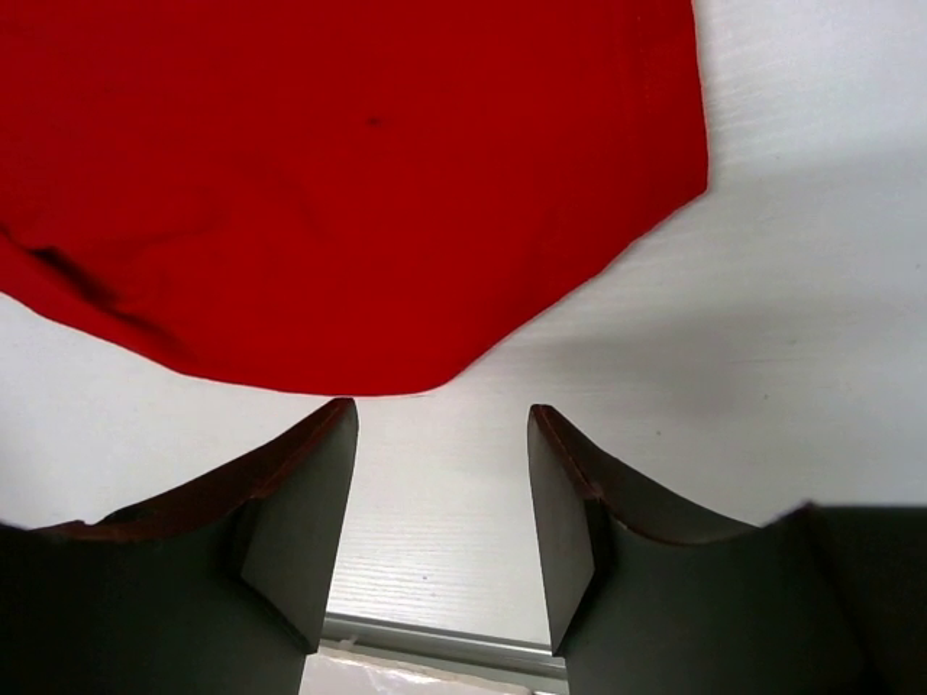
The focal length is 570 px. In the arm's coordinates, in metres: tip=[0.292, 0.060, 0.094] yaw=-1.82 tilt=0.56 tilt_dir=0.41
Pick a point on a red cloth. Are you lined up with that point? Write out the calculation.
Red cloth: pixel (313, 196)
Spot straight below the gripper: (525, 312)
Gap right in the picture ≈ -0.090 m
Gap up in the picture ≈ 0.038 m
Picture right, in the arm's axes = (cos(yaw), sin(yaw)) = (cos(-1.82), sin(-1.82)) = (-0.247, -0.969)
Picture up, in the arm's axes = (-sin(yaw), cos(yaw)) = (0.969, -0.247)
Move = gap right · picture right + gap up · picture up = -0.090 · (-0.247, -0.969) + 0.038 · (0.969, -0.247) = (0.059, 0.078) m
Goal = tip + move = (0.292, 0.060) + (0.059, 0.078) = (0.351, 0.138) m
Distance to move = √(0.059² + 0.078²) = 0.098 m
Lined up (within 0.02 m)? 0.098 ≥ 0.02, so no
